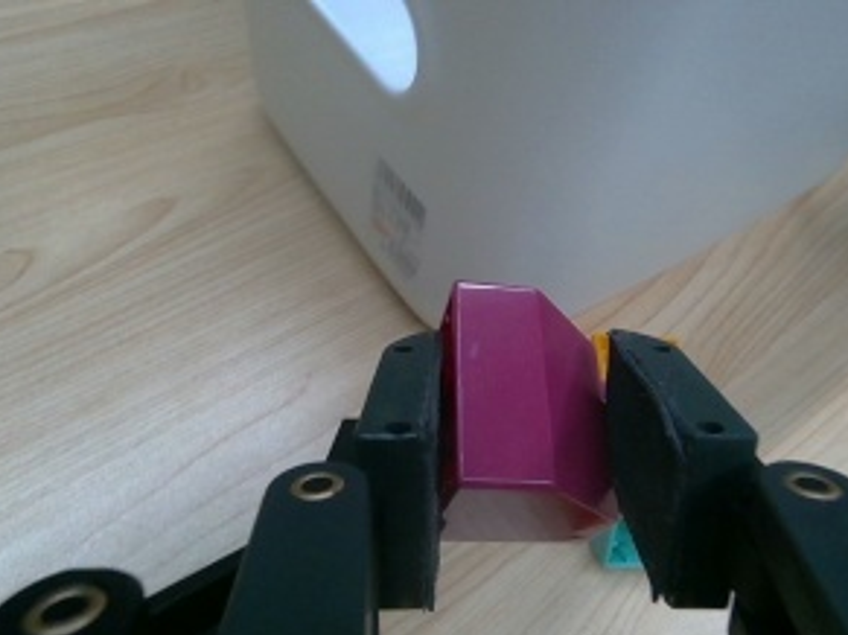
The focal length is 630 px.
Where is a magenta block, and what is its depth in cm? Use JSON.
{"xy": [525, 473], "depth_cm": 8.6}
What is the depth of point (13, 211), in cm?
22.0
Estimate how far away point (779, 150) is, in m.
0.216
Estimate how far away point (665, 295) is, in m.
0.264
